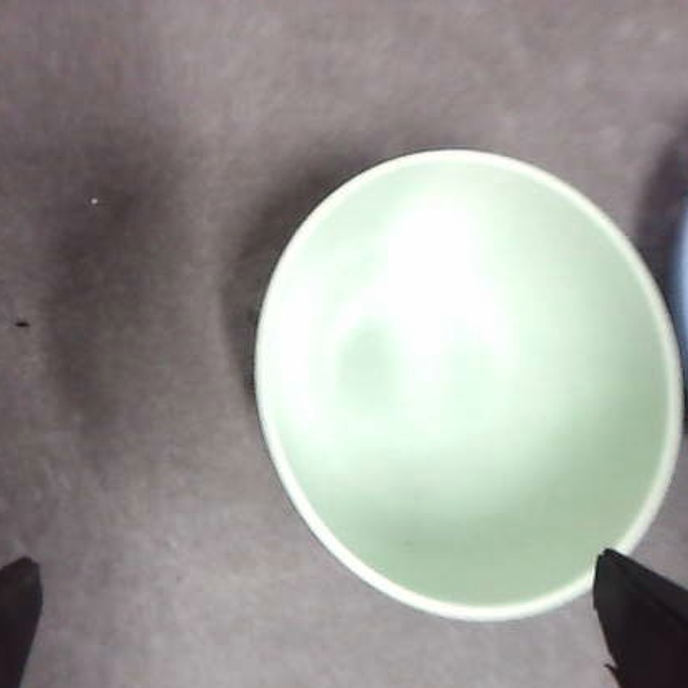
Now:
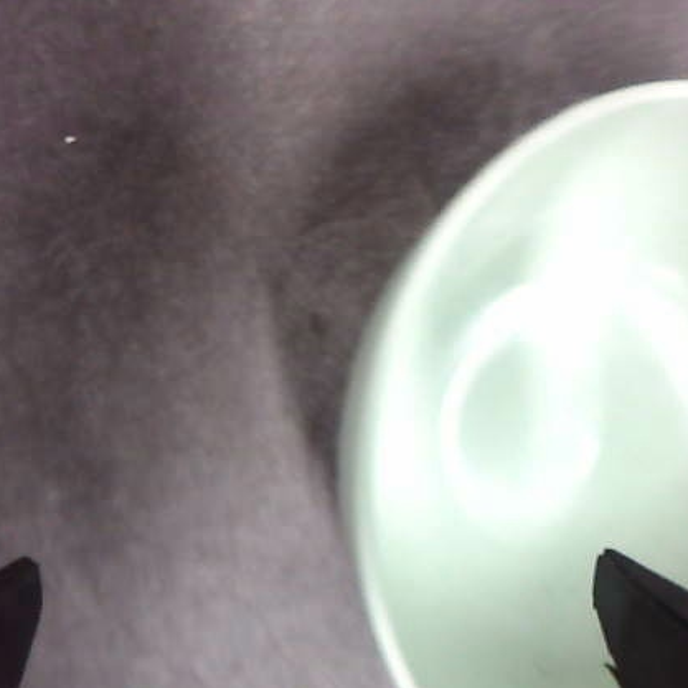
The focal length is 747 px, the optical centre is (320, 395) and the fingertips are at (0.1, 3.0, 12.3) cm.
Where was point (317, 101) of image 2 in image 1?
[250, 178]
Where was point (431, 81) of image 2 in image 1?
[324, 168]
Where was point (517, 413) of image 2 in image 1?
[379, 368]
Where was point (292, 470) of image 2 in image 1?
[235, 410]
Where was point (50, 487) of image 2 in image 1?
[75, 413]
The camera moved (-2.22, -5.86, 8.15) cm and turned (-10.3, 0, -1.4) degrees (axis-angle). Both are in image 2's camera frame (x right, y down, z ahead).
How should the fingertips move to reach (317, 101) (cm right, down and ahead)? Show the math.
Match in image 1: (250, 178)
Lens distortion: small
Corrected for the turn = (250, 178) rotated by (10.3, 0, 1.4) degrees = (252, 21)
Parallax in y = 21 - 101 = -80 px
Pixels from centre = 21 - 395 = -374 px
Depth = (focal length * move down - pixels from centre * move ahead) / parallax = (747 * (-5.86) - (-374) * 8.15) / (-80) = (-4377.42 - (-3048.1)) / (-80) = -1329.32 / (-80) = 16.6 cm
Right of the camera = (x - centre x) * depth / focal length = (317 - 320) * 16.6 / 747 = -0.1 cm
Down from the camera = (y - centre y) * depth / focal length = (101 - 395) * 16.6 / 747 = -6.5 cm
Offset = (right, down, depth) - fingertips = (-0.1, -6.5, 16.6) - (0.1, 3.0, 12.3) = (-0.2, -9.5, 4.3) cm
Between the fingers? no
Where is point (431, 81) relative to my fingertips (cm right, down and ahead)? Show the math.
Match in image 1: (324, 168)
Lens distortion: small
Corrected for the turn = (324, 168) rotated by (10.3, 0, 1.4) degrees = (332, 11)
Parallax in x = 332 - 431 = -99 px
Pixels from centre = 332 - 320 = 12 px
Depth = (focal length * move right - pixels from centre * move ahead) / parallax = (747 * (-2.22) - 12 * 8.15) / (-99) = (-1658.34 - 97.8) / (-99) = -1756.14 / (-99) = 17.7 cm
Right of the camera = (x - centre x) * depth / focal length = (431 - 320) * 17.7 / 747 = 2.6 cm
Down from the camera = (y - centre y) * depth / focal length = (81 - 395) * 17.7 / 747 = -7.4 cm
Offset = (right, down, depth) - fingertips = (2.6, -7.4, 17.7) - (0.1, 3.0, 12.3) = (2.5, -10.4, 5.4) cm
Between the fingers? no
